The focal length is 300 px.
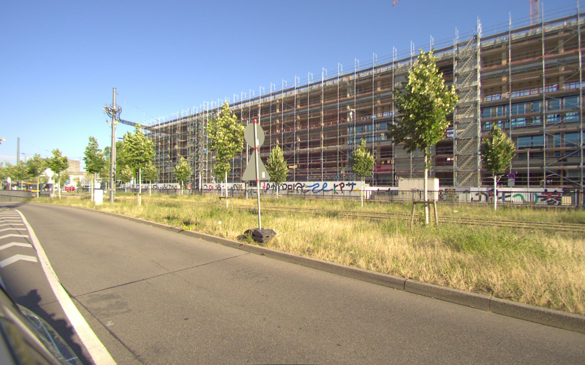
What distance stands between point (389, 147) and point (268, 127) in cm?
3087

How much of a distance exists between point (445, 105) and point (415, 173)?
38.1 metres

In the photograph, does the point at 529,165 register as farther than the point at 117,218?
Yes

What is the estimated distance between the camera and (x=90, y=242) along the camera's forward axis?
26.0 ft

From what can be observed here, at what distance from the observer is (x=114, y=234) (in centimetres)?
918

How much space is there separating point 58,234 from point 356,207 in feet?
60.8

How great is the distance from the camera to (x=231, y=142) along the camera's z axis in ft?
50.4

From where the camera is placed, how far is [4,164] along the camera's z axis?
176 feet

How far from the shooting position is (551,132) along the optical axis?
34395 millimetres

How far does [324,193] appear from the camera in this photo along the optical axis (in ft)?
149

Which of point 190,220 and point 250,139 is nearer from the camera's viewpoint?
point 250,139

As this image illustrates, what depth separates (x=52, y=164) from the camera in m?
34.4

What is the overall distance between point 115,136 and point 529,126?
145 feet

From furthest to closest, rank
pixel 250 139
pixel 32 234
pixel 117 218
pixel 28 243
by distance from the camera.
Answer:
pixel 117 218, pixel 32 234, pixel 28 243, pixel 250 139

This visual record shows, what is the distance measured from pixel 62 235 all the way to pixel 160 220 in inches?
122

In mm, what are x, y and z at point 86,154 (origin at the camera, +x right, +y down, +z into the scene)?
(-18608, -2473, 28128)

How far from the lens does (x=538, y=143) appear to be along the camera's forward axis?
35.1 meters

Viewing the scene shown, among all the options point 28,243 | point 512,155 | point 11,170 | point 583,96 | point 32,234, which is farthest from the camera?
point 11,170

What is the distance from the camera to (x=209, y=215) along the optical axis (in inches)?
526

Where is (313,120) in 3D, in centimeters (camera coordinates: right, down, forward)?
(523, -1238, 6325)

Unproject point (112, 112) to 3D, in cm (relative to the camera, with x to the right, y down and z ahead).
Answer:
(-1475, -568, 2561)

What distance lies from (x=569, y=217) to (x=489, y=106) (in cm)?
2723

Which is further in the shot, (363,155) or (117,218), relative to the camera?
(363,155)
